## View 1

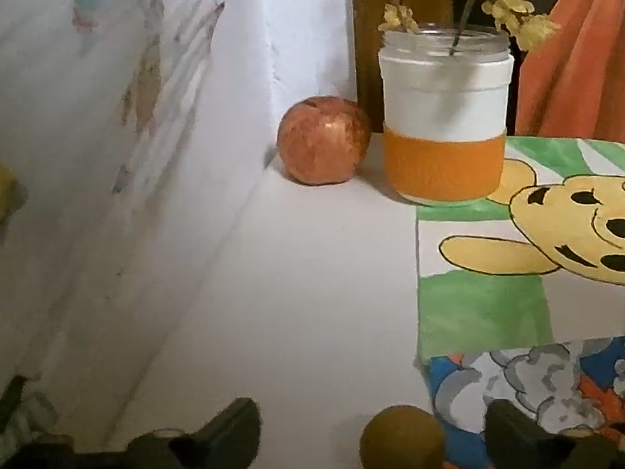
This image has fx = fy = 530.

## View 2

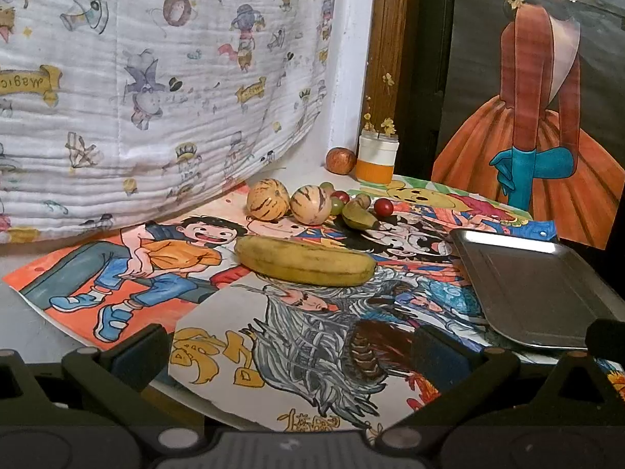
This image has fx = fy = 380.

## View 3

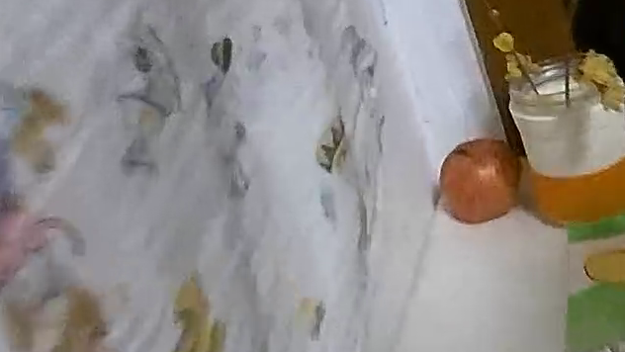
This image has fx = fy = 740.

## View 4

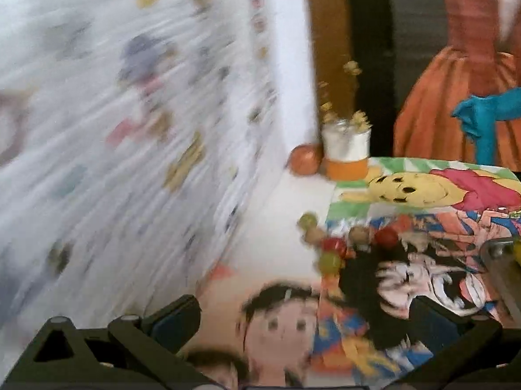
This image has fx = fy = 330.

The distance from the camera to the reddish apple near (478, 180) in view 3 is 54.3 centimeters.
